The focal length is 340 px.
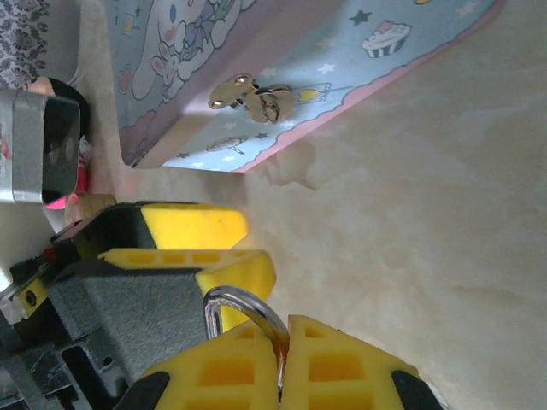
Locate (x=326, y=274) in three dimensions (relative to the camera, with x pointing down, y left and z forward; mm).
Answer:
(34, -27, 174)

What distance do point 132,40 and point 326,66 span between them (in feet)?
0.358

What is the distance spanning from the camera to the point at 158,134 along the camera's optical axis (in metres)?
0.149

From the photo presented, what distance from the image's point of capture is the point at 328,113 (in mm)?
166

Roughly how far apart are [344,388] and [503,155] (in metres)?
0.103

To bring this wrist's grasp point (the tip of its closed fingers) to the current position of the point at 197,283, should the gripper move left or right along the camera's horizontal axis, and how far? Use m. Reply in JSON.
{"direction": "left", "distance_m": 0.025}

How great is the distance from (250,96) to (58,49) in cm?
61.8

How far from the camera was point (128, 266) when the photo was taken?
112mm

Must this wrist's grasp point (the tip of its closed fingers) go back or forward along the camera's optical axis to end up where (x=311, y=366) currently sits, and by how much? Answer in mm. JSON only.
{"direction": "back", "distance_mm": 24}

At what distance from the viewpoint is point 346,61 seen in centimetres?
12.9

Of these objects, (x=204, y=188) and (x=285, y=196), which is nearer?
(x=285, y=196)

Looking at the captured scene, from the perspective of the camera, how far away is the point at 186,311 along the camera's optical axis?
0.111 m

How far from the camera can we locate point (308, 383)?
6.1cm

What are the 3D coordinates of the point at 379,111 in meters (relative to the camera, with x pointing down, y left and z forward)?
(-0.044, -0.049, 0.153)

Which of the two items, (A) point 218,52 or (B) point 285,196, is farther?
(B) point 285,196

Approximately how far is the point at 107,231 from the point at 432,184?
164 mm

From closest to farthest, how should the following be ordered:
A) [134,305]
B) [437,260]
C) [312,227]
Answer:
1. [134,305]
2. [437,260]
3. [312,227]

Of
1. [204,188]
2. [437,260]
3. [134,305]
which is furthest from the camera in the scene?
[204,188]

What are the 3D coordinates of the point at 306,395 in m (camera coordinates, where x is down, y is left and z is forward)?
(0.032, -0.006, 0.057)

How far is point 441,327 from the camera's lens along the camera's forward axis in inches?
5.22

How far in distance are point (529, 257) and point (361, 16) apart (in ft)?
0.320

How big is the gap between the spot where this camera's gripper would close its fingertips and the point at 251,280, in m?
0.036

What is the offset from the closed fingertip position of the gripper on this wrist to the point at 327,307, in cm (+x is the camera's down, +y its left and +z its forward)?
(1.6, -2.7, 8.0)

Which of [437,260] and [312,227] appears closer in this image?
[437,260]

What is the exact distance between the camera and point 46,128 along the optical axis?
0.431 feet

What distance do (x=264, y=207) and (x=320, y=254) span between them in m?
0.051

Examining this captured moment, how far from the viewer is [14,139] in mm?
124
